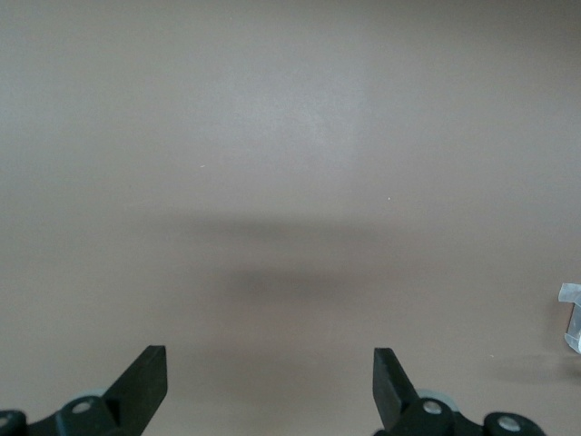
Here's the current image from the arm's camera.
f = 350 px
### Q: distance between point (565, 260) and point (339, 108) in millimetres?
417

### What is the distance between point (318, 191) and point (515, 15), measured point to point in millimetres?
356

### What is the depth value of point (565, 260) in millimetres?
536

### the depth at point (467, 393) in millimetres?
573

